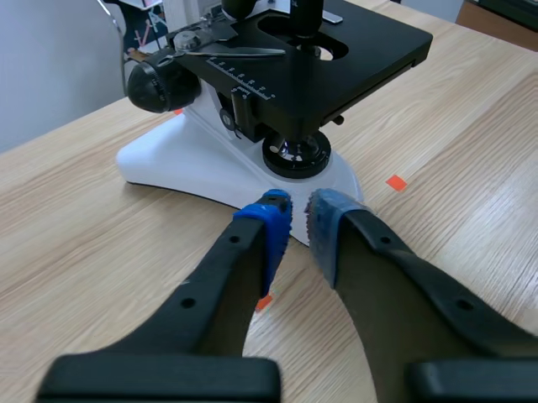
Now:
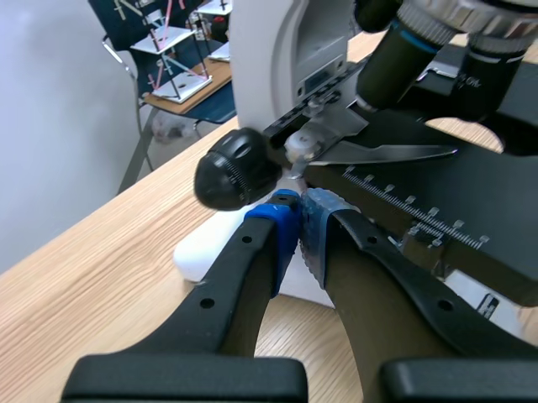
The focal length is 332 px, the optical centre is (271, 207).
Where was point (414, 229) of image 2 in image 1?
[235, 89]
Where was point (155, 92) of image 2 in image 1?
[140, 49]
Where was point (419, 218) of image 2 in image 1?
[241, 84]
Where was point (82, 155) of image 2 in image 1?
[64, 103]
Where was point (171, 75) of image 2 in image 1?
[156, 32]
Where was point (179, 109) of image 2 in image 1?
hidden
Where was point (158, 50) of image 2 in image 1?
[145, 6]
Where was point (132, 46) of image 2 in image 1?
out of view
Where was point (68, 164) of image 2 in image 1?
[49, 109]
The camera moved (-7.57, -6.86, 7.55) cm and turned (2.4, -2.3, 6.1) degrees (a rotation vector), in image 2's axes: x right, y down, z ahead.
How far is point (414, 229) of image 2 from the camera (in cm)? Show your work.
Match in image 1: (235, 89)
Lens distortion: small
With the camera's turn undone = (235, 89) rotated by (-2.4, 2.3, -6.1) degrees = (237, 109)
Shift in x = 237 - 414 = -177 px
Pixels from centre = 237 - 271 = -34 px
Depth = (focal length * move right - pixels from centre * move ahead) / shift = (332 * (-7.57) - (-34) * 7.55) / (-177) = (-2513.24 - (-256.7)) / (-177) = -2256.54 / (-177) = 12.7 cm
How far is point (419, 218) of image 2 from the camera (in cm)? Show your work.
Match in image 1: (241, 84)
Lens distortion: small
With the camera's turn undone = (241, 84) rotated by (-2.4, 2.3, -6.1) degrees = (243, 103)
Shift in x = 243 - 419 = -176 px
Pixels from centre = 243 - 271 = -28 px
Depth = (focal length * move right - pixels from centre * move ahead) / shift = (332 * (-7.57) - (-28) * 7.55) / (-176) = (-2513.24 - (-211.4)) / (-176) = -2301.84 / (-176) = 13.1 cm
